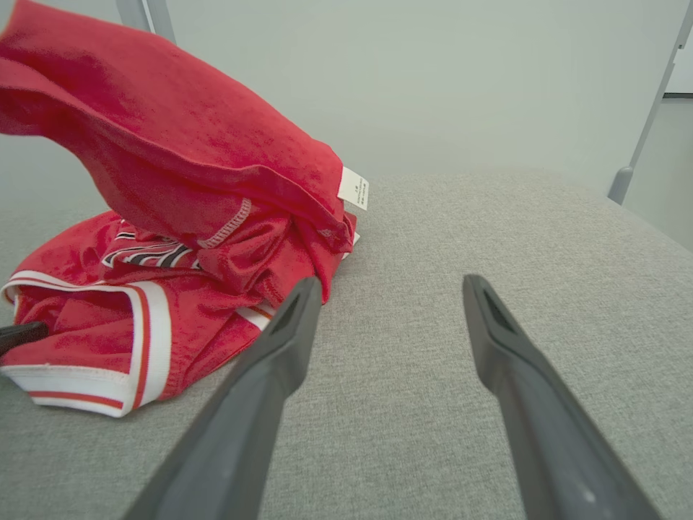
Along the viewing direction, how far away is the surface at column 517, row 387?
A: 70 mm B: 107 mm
A

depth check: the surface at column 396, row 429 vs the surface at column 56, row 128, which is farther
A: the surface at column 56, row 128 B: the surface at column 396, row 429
B

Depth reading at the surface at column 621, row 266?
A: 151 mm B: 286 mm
B

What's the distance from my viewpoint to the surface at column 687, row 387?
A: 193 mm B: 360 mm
A

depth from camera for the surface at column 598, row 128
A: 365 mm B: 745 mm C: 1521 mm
B

